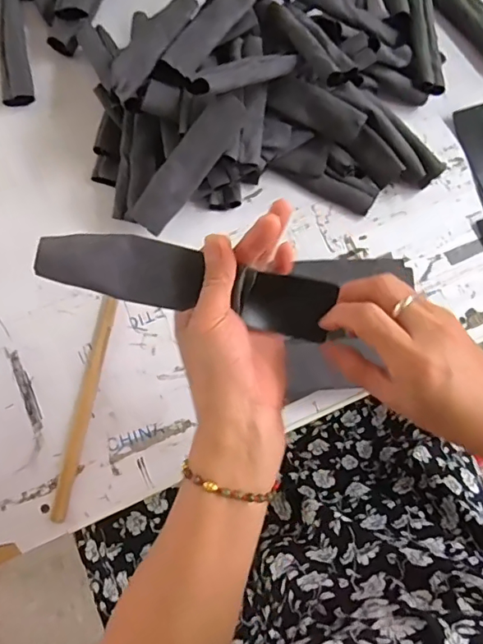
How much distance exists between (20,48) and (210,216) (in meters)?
0.289

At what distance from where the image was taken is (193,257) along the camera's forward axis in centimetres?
33.4

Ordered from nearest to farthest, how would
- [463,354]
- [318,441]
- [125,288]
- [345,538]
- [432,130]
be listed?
[463,354] < [125,288] < [345,538] < [432,130] < [318,441]

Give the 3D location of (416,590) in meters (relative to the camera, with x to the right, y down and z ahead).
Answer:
(0.131, 0.201, 0.368)

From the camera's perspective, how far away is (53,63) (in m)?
0.573

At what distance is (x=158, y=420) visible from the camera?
47.5cm

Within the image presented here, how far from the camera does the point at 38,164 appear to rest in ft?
1.795

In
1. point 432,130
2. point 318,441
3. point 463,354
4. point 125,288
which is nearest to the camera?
point 463,354

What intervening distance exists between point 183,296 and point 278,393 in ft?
0.300

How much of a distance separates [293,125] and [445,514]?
472 millimetres

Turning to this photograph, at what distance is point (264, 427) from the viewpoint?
0.316 metres

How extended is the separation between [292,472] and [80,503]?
290 millimetres

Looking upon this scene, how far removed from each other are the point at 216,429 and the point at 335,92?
15.32 inches

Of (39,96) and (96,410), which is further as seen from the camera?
(39,96)

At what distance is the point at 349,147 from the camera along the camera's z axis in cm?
52.7

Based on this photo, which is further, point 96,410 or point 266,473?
point 96,410

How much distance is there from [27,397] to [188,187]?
257 millimetres

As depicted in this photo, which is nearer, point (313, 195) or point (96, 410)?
point (96, 410)

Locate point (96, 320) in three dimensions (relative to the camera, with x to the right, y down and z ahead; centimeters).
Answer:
(-14.5, -0.1, 49.2)

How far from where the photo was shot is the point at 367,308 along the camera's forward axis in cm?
29.7

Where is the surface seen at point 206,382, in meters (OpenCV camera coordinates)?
(-0.022, 0.038, 0.311)

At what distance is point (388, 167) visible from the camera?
0.532 meters

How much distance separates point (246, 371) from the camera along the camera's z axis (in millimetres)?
315
